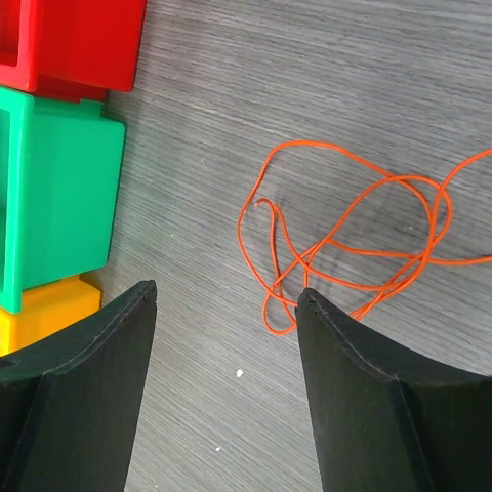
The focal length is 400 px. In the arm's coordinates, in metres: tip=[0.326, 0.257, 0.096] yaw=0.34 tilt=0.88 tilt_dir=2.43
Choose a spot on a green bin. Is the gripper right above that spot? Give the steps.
Green bin: at (17, 217)
Going straight down, the gripper lands at: (300, 262)
Error right in the picture: about -0.124 m
Error up in the picture: about 0.022 m
Picture right, in the arm's axes = (cos(yaw), sin(yaw)) = (cos(0.34), sin(0.34)) = (0.943, 0.333)
Picture up, in the arm's axes = (-sin(yaw), cos(yaw)) = (-0.333, 0.943)
Move = error right * picture right + error up * picture up = -0.124 * (0.943, 0.333) + 0.022 * (-0.333, 0.943) = (-0.124, -0.021) m
Target = tip + move = (0.326, 0.257) + (-0.124, -0.021) = (0.202, 0.236) m
Length of the move = sqrt((-0.124)^2 + (-0.021)^2) = 0.126 m
Lined up (within 0.02 m)? 0.126 >= 0.02, so no
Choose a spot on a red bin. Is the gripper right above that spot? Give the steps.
Red bin: at (72, 50)
Going straight down, the gripper lands at: (300, 262)
Error right in the picture: about -0.106 m
Error up in the picture: about 0.109 m
Picture right, in the arm's axes = (cos(yaw), sin(yaw)) = (cos(0.34), sin(0.34)) = (0.943, 0.333)
Picture up, in the arm's axes = (-sin(yaw), cos(yaw)) = (-0.333, 0.943)
Move = error right * picture right + error up * picture up = -0.106 * (0.943, 0.333) + 0.109 * (-0.333, 0.943) = (-0.136, 0.067) m
Target = tip + move = (0.326, 0.257) + (-0.136, 0.067) = (0.190, 0.324) m
Length of the move = sqrt((-0.136)^2 + 0.067^2) = 0.152 m
Lined up (within 0.02 m)? 0.152 >= 0.02, so no
